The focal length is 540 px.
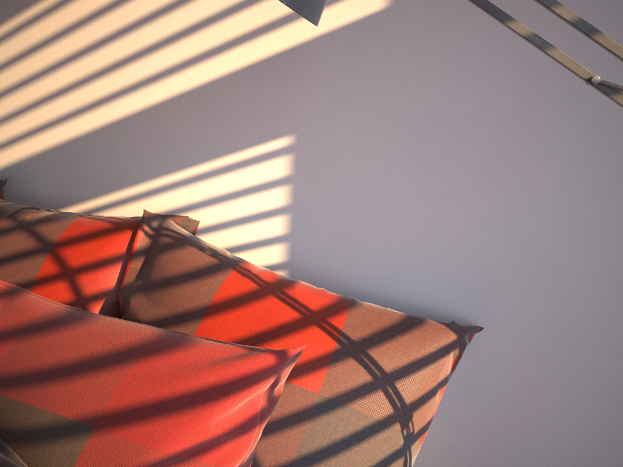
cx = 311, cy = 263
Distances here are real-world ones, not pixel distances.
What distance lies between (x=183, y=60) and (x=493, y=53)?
0.71 meters

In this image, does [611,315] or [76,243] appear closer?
[611,315]

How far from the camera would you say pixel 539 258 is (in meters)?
1.08

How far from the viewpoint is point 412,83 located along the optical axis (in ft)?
3.58

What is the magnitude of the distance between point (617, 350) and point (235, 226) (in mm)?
888

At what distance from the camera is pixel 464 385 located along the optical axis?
3.98ft

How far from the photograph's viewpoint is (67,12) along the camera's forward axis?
1397 mm

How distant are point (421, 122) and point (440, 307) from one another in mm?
401

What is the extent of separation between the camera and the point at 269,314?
1.03 meters

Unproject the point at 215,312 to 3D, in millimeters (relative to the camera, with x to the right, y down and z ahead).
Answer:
(-185, 94, 1032)

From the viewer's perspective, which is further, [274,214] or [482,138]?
[274,214]

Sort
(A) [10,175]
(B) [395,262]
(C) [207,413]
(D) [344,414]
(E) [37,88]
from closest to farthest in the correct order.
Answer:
(C) [207,413]
(D) [344,414]
(B) [395,262]
(E) [37,88]
(A) [10,175]

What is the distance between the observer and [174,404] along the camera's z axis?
778 millimetres

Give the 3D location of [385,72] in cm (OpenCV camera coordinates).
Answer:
(15, -39, 111)

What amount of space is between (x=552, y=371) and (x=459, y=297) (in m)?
0.24

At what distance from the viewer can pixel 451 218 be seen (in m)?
1.13

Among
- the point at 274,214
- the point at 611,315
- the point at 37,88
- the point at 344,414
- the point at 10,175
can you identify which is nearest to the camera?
the point at 344,414

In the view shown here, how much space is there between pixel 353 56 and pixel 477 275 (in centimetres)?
53

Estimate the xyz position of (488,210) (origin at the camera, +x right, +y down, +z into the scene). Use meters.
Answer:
(0.36, -0.11, 1.09)

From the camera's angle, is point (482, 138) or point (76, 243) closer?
point (482, 138)

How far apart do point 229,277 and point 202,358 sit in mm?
288

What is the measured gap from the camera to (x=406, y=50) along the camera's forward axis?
3.54ft

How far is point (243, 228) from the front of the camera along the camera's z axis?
1.35 m
